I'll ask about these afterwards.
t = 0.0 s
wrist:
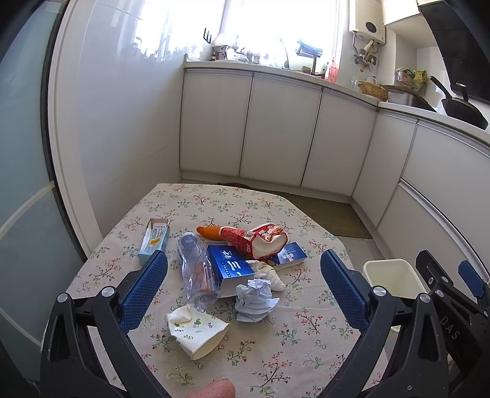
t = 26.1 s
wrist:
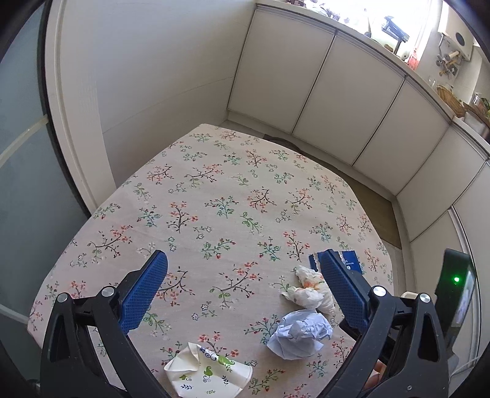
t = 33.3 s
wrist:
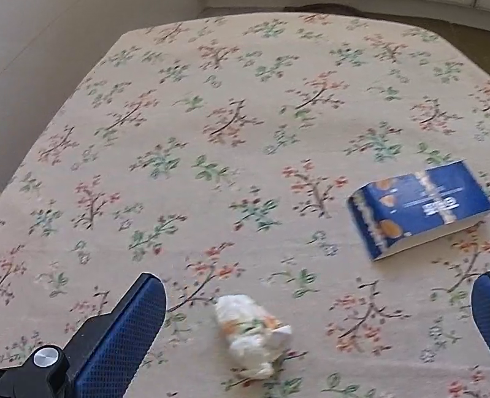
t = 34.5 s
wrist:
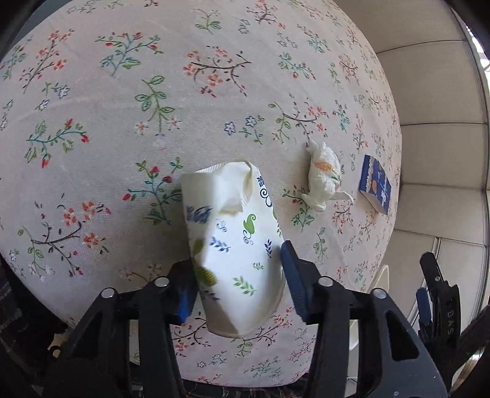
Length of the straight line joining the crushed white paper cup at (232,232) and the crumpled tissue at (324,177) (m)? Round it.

0.10m.

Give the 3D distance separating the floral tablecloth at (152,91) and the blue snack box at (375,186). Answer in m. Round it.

0.27m.

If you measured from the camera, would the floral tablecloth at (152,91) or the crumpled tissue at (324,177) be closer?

The floral tablecloth.

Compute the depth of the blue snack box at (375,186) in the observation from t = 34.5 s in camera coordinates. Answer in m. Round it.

0.22m.

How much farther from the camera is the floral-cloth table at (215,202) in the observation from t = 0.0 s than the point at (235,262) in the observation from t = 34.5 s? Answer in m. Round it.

0.47m.

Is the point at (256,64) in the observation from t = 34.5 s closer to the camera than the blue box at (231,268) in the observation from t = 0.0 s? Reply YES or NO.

YES.

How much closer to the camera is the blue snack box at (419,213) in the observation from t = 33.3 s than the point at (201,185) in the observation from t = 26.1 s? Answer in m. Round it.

0.09m.

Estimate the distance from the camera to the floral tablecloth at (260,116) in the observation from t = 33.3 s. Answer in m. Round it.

0.36m.

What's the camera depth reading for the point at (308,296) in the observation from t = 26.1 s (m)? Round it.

0.22m.

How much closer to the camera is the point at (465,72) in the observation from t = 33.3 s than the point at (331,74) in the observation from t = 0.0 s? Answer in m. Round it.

0.88m.

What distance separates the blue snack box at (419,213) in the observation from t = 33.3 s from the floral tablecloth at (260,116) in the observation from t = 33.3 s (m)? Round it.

0.18m.

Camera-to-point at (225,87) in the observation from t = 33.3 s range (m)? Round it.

0.39m.

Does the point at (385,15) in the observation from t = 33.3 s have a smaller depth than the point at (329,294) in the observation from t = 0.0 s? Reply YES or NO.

NO.

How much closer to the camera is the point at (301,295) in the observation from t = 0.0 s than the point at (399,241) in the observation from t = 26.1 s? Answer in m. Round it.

0.48m.

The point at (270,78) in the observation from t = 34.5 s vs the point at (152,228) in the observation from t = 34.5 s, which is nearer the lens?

The point at (152,228) in the observation from t = 34.5 s.

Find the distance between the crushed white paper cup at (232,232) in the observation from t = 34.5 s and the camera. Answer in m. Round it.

0.09m.

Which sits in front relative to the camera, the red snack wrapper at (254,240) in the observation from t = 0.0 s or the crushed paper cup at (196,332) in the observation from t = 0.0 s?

The crushed paper cup.

